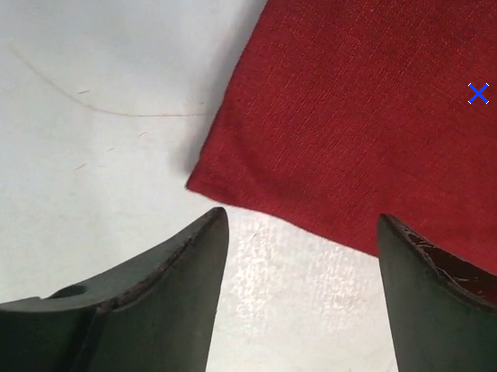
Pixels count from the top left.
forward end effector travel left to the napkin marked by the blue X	6.2 cm.
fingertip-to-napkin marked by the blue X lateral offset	Right by 8.3 cm.
